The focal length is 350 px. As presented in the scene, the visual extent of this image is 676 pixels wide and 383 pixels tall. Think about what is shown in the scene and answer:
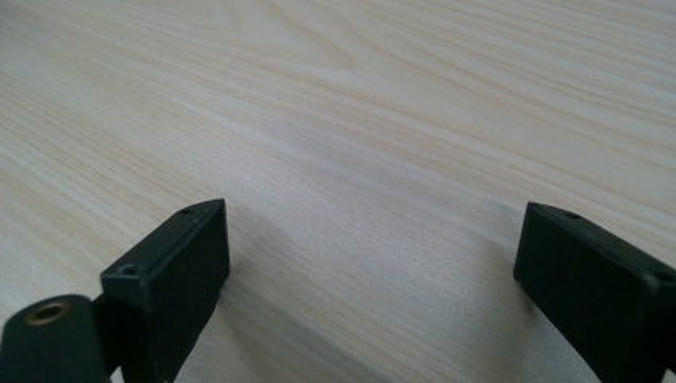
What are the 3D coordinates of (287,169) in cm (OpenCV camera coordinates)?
(-1.7, -0.7, 11.9)

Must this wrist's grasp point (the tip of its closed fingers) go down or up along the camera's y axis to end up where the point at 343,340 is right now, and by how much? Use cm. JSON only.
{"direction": "down", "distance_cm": 3.4}

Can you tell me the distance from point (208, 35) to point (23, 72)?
0.246 ft

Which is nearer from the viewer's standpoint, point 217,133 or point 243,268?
point 243,268

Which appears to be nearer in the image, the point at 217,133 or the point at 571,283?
the point at 571,283

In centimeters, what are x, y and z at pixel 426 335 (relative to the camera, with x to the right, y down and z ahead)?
(2.4, 4.0, 9.5)

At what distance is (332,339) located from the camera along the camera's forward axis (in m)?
0.094

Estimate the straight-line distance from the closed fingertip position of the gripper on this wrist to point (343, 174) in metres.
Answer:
0.015

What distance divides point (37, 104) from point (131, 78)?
35 millimetres

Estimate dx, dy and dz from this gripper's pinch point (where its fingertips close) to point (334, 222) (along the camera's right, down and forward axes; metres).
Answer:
(-0.010, 0.003, -0.002)

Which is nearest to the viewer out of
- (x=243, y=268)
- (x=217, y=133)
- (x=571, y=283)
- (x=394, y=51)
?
(x=571, y=283)

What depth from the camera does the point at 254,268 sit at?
0.103 metres

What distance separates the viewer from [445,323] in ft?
0.315

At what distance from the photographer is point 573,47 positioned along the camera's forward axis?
0.485ft

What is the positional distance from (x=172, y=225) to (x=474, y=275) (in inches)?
3.25

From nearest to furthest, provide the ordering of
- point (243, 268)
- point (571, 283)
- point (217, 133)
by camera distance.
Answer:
point (571, 283) < point (243, 268) < point (217, 133)

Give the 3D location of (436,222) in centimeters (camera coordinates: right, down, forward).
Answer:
(3.1, 1.0, 11.0)

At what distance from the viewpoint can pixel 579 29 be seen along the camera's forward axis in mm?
153

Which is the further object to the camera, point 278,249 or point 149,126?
point 149,126

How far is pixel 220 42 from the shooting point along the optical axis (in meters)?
0.149

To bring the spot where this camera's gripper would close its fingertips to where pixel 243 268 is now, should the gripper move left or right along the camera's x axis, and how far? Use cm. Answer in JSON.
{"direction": "left", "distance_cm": 3.7}

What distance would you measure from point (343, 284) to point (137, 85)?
0.113m

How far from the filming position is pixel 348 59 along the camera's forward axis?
0.144m

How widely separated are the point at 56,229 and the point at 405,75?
0.134 m

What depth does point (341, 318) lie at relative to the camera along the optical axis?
9.7 centimetres

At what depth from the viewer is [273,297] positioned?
9.9 centimetres

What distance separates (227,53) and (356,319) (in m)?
0.118
